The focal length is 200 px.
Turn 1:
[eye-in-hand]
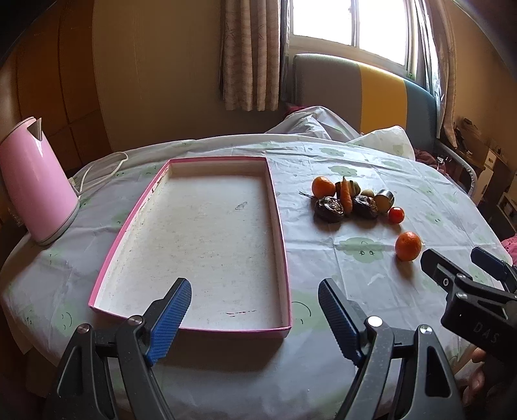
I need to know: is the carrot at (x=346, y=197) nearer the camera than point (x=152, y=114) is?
Yes.
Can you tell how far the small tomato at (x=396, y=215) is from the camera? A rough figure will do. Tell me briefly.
The camera is 255 millimeters from the small tomato at (x=396, y=215).
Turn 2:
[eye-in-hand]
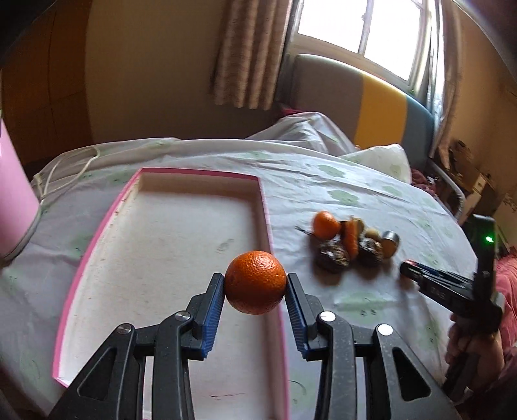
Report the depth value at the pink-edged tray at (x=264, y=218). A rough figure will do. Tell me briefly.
Somewhere near 241 millimeters.
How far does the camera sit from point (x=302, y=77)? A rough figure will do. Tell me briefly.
It's 765 millimeters away.
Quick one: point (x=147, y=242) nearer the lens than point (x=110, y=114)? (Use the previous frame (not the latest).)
Yes.
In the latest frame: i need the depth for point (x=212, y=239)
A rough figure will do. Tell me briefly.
Roughly 227 millimeters.
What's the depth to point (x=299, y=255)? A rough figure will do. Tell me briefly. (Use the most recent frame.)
Estimated at 235 millimeters.
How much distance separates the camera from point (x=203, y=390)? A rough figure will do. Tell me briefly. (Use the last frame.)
112 millimeters.
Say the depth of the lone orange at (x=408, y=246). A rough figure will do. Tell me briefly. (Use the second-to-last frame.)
Roughly 193 millimeters from the viewpoint.
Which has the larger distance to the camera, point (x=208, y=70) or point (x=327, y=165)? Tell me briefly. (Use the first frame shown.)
That's point (x=208, y=70).
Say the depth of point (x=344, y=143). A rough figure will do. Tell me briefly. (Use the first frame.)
It's 508 millimeters away.
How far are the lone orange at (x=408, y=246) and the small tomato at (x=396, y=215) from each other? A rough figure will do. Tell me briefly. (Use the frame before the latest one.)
It's about 80 millimeters.
